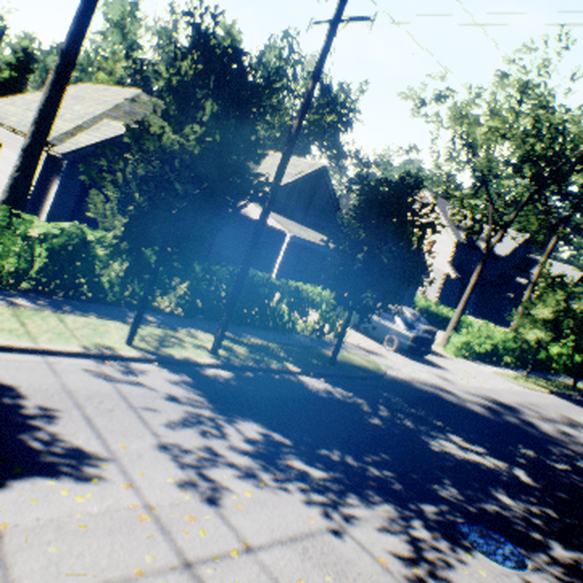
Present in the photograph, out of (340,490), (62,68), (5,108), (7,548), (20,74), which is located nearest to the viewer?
(7,548)

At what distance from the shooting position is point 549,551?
32.6ft

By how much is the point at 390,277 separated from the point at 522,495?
5923 millimetres

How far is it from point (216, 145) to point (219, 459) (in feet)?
18.8

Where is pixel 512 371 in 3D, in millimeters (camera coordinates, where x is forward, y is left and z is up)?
(31478, -12930, -4326)

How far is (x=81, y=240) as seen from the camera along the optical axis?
503 inches

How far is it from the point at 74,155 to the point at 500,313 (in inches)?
2036

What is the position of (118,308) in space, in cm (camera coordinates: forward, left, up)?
(1400, 462, -33)

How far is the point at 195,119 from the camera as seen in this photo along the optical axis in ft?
33.4

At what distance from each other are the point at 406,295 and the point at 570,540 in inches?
1239

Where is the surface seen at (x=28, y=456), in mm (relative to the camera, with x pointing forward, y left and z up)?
(6830, 3271, -1964)

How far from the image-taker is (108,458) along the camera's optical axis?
747 centimetres

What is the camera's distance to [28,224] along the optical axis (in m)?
11.9

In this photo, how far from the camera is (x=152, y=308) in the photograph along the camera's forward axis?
1557 centimetres

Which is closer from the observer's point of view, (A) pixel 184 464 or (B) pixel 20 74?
(A) pixel 184 464

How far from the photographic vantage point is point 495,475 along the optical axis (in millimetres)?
12724

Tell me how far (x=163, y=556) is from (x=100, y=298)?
890cm

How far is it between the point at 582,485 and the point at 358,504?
883 centimetres

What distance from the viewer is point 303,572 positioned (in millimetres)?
6791

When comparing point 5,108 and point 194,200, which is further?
point 5,108

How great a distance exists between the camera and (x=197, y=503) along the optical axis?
7282 millimetres

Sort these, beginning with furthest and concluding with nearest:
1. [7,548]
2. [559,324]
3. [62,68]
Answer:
[559,324] → [62,68] → [7,548]

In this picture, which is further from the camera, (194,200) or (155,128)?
(194,200)
